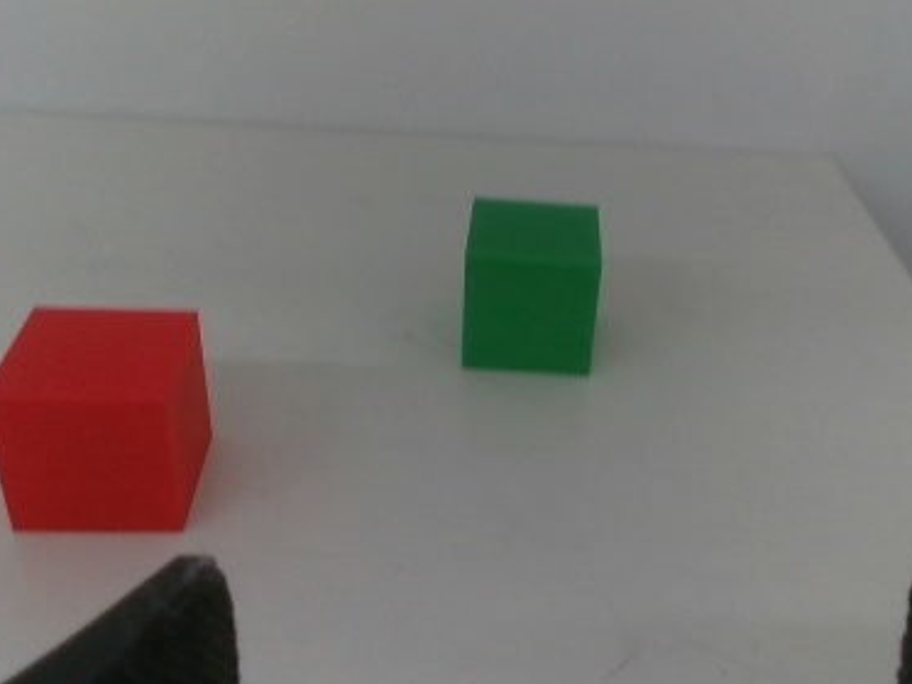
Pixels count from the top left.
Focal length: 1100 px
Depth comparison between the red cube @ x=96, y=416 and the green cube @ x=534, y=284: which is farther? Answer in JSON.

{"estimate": "green cube"}

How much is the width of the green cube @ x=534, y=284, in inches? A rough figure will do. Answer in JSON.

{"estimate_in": 2}

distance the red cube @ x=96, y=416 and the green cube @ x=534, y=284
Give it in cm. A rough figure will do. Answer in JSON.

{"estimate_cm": 17}

